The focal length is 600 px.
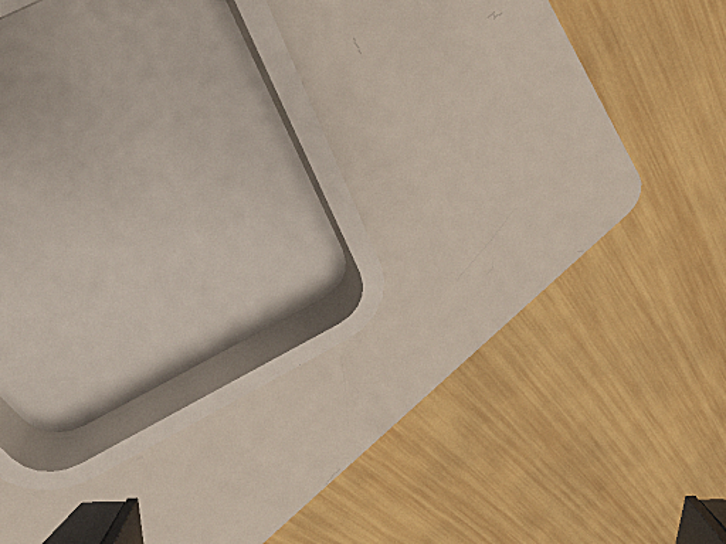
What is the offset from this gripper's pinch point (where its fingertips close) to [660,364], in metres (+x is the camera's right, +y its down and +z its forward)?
(0.129, 0.004, 0.182)

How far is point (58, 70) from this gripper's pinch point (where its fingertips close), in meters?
0.129

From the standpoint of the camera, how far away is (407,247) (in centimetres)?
20.0

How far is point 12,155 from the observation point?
148 millimetres

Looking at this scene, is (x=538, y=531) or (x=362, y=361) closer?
(x=362, y=361)

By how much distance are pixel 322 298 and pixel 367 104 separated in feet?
0.205

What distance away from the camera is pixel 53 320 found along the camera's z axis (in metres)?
0.169

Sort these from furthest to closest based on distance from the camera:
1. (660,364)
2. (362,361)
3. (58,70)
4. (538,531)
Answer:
1. (538,531)
2. (660,364)
3. (362,361)
4. (58,70)

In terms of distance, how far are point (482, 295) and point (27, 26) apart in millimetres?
160

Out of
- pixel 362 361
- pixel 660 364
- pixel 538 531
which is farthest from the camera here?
pixel 538 531

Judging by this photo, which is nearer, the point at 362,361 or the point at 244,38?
the point at 244,38

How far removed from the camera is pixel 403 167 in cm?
18.8

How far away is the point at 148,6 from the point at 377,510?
0.681 feet

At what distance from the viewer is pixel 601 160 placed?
0.694 ft

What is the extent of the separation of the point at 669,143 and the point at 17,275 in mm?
221

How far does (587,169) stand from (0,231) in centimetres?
18.4

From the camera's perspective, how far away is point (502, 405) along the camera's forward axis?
25.2 cm

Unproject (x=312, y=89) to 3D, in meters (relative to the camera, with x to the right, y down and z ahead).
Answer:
(-0.014, -0.051, 0.168)

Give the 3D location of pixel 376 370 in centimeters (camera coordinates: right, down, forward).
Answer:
(0.5, 3.6, 21.8)

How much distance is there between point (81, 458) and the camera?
173mm

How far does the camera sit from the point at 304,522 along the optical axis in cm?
24.3

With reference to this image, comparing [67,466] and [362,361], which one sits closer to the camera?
[67,466]

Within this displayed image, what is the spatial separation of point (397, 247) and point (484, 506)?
147mm

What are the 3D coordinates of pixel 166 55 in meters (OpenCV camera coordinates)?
(-0.049, -0.054, 0.150)

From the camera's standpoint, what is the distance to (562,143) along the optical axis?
0.666ft

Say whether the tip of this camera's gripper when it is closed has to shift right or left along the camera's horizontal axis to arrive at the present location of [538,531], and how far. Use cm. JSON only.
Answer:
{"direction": "right", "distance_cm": 8.0}
